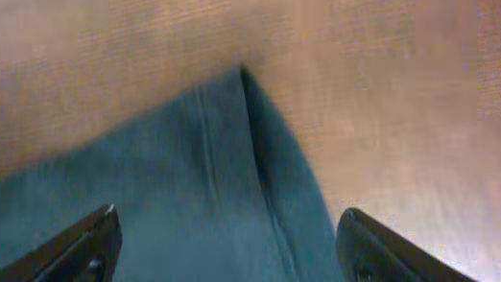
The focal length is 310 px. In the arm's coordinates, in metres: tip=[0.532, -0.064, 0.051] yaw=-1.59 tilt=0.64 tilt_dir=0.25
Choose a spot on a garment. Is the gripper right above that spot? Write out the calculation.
Garment: at (200, 173)
Spot straight below the gripper: (251, 201)
Error right in the image: about -0.026 m
Error up in the image: about 0.013 m
Image right, in the arm's axes = (cos(yaw), sin(yaw)) = (cos(-1.59), sin(-1.59)) = (-0.019, -1.000)
Image up, in the arm's axes = (-sin(yaw), cos(yaw)) = (1.000, -0.019)
Move = error right * image right + error up * image up = -0.026 * (-0.019, -1.000) + 0.013 * (1.000, -0.019) = (0.013, 0.026) m
New position = tip + move = (0.532, -0.064) + (0.013, 0.026) = (0.545, -0.038) m
Distance to move = sqrt(0.013^2 + 0.026^2) = 0.029 m
Lined up (within 0.02 m)? 0.029 >= 0.02, so no
